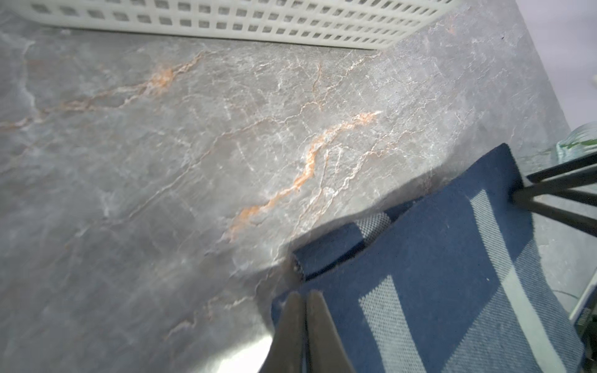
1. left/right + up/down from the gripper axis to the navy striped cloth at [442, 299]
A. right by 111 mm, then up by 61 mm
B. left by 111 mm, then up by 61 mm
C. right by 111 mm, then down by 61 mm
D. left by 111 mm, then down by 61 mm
C. right by 111 mm, then down by 61 mm
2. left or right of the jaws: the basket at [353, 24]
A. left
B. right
B. right
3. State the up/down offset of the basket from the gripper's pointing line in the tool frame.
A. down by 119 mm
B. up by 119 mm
B. up by 119 mm
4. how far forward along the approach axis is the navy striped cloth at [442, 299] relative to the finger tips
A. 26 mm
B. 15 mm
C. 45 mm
C. 45 mm
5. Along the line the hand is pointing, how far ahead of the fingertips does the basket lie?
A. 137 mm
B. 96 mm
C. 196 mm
A. 137 mm
